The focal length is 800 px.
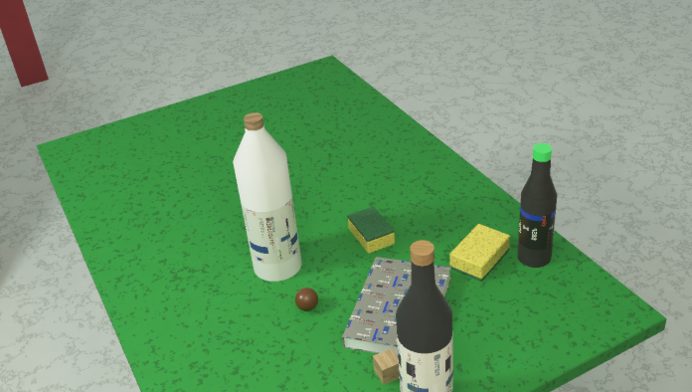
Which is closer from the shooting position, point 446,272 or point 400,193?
point 446,272

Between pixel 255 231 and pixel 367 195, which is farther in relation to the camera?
pixel 367 195

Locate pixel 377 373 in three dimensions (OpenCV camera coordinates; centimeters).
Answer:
(4.8, 27.2, 122.9)

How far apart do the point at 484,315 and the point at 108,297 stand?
2.156 feet

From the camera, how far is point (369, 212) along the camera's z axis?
1.513 metres

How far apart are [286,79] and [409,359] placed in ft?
3.686

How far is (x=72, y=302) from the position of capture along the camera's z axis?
263.1 centimetres

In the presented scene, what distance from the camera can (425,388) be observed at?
3.618 ft

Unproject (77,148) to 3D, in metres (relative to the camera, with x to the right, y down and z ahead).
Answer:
(-0.616, -0.108, 1.849)

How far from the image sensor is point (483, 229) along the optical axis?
144.1cm

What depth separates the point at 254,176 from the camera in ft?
4.247

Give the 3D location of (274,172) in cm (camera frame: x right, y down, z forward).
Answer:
(-11.5, -3.8, 130.1)

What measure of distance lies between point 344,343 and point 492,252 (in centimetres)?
31.1

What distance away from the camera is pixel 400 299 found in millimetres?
1328

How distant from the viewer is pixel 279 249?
1.387 m

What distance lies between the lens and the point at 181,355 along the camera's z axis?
130.1 cm

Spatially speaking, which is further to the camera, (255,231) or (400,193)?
(400,193)

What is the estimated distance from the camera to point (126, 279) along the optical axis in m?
1.465

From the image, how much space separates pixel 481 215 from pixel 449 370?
48.6 centimetres

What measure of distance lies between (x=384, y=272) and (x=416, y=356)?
0.329 m

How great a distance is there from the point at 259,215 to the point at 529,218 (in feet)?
1.494
